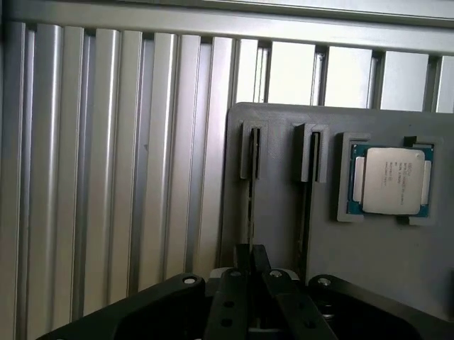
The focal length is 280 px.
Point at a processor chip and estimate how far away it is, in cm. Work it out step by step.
Position in the image: (394, 169)
Endpoints: (391, 214), (396, 148)
Apparent span = sqrt((396 - 391)**2 + (214 - 148)**2) = 66 px
Actual span ~ 4.2 cm
Distance from the camera = focal length * actual span / apparent span = 280 * 4.2 / 66 = 17.8 cm
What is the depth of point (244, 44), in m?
0.192
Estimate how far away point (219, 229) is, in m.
0.196
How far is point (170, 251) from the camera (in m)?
0.199
